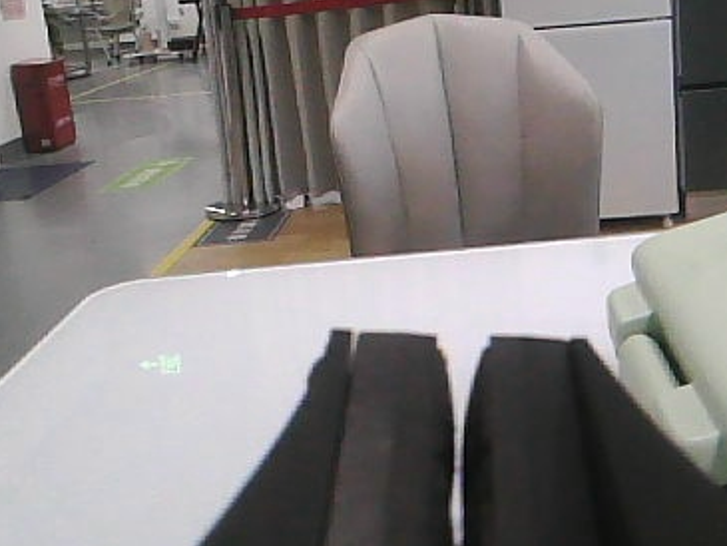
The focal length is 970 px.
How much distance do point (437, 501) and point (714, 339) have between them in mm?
370

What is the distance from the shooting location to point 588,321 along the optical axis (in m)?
0.729

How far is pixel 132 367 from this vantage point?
2.499ft

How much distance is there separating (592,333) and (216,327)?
1.001 feet

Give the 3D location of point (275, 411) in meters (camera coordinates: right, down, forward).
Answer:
(-0.055, 0.088, 0.655)

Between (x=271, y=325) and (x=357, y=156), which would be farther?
(x=357, y=156)

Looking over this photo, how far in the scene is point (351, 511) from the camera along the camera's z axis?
0.086m

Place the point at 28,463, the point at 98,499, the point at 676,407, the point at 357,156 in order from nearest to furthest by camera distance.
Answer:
the point at 676,407 → the point at 98,499 → the point at 28,463 → the point at 357,156

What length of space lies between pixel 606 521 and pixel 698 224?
1.644 feet

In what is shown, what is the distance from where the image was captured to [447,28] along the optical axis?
178.0 centimetres

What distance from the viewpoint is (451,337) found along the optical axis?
73.0 centimetres

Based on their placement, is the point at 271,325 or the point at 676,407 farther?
the point at 271,325

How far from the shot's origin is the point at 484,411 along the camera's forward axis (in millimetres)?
101

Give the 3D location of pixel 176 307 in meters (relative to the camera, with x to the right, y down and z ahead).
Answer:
(-0.160, 0.029, 0.877)

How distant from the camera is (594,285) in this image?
2.603 ft

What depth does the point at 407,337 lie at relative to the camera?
4.45 inches

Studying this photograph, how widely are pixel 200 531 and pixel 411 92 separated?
129.0 centimetres

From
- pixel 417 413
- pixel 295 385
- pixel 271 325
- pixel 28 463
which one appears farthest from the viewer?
pixel 271 325

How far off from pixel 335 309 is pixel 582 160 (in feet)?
3.199

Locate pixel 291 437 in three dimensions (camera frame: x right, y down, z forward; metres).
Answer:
(-0.006, 0.015, 0.093)

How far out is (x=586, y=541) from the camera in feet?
0.277

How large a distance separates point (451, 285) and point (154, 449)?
0.993 ft

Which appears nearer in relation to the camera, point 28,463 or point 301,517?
point 301,517
